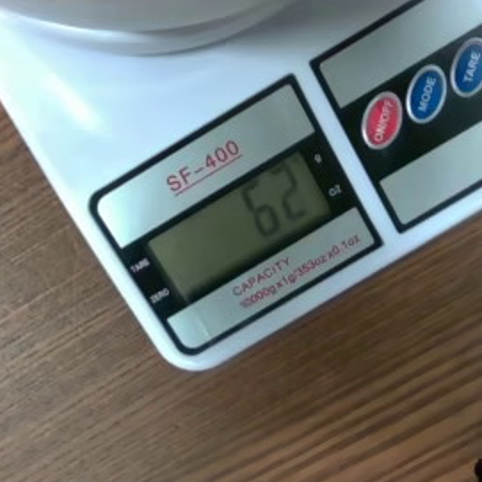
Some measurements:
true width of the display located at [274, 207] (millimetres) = 20
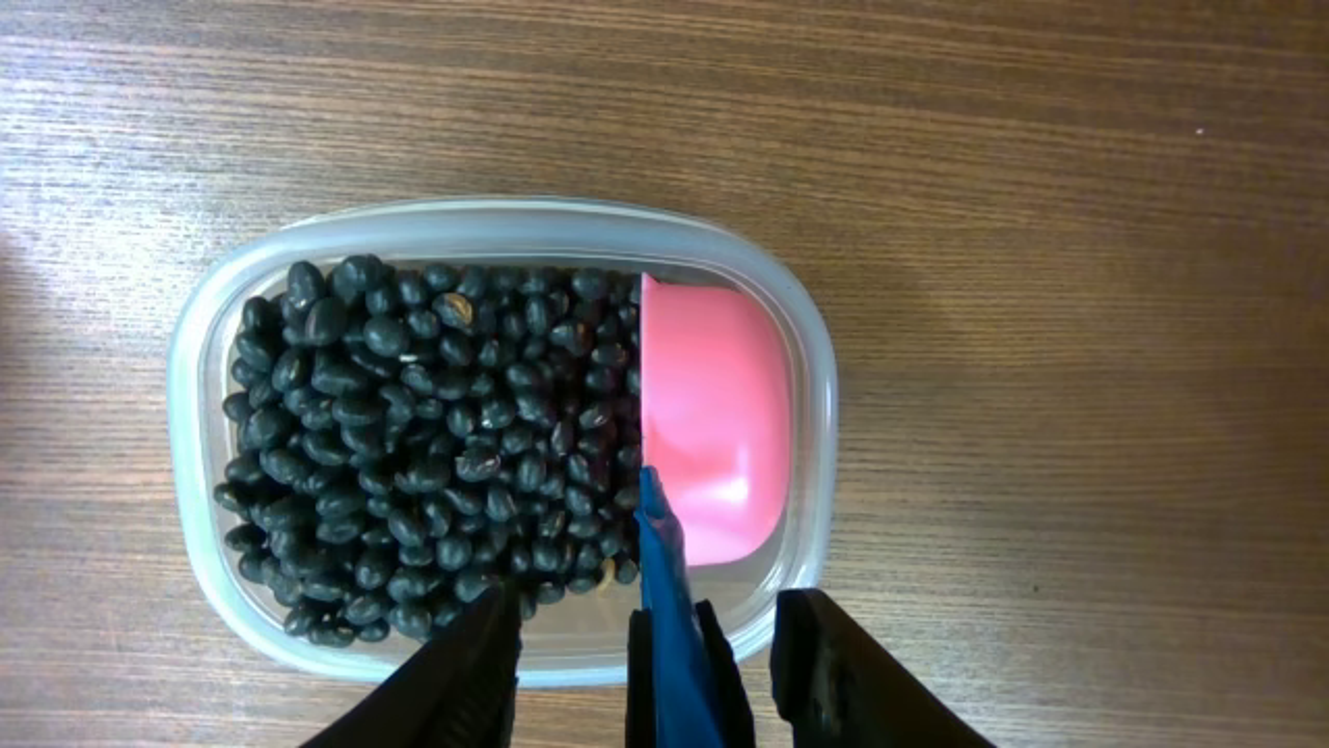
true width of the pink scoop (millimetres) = 34
